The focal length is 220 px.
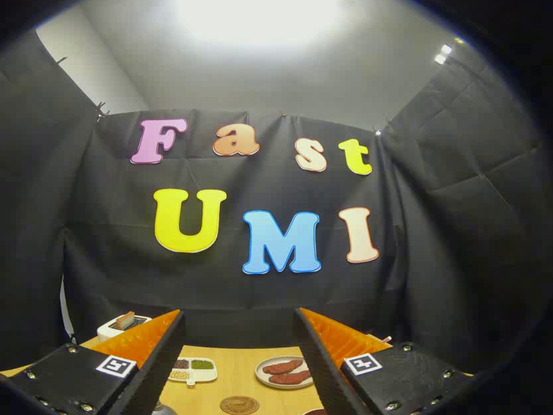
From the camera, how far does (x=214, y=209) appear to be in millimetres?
891

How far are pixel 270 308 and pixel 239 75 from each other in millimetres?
2329

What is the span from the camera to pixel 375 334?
33.38 inches

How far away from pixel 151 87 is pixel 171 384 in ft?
9.37

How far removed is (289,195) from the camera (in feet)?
3.32

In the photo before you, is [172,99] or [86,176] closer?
[86,176]

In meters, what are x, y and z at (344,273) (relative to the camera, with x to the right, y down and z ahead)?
(0.327, 0.343, 0.942)

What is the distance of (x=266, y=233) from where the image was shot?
0.91m

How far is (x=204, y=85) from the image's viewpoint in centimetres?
192.7

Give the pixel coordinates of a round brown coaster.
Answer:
(239,405)

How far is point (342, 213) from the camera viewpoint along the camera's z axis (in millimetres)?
1037

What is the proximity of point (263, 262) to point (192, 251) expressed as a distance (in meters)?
0.29

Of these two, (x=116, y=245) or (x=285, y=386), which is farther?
(x=116, y=245)

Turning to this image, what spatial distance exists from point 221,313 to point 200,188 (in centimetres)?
61.5

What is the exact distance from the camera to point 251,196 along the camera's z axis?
96.2 cm

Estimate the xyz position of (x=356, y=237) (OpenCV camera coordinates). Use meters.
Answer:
(0.396, 0.157, 1.013)

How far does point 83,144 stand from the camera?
0.78m

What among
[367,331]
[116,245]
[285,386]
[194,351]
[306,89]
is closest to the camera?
[285,386]
